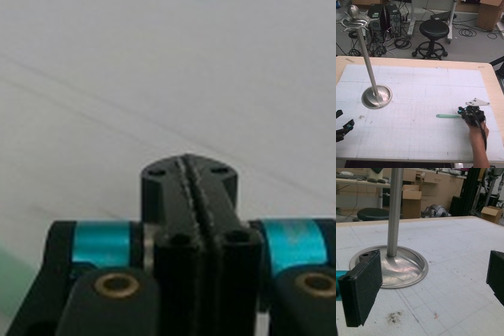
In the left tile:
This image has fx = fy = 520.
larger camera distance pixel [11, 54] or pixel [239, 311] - Pixel [11, 54]
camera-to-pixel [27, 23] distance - 6 in
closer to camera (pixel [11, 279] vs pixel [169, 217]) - Pixel [169, 217]
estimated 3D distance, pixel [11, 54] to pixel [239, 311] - 4 in
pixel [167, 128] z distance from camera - 6 in
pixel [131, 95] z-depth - 6 in
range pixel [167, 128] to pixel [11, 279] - 2 in
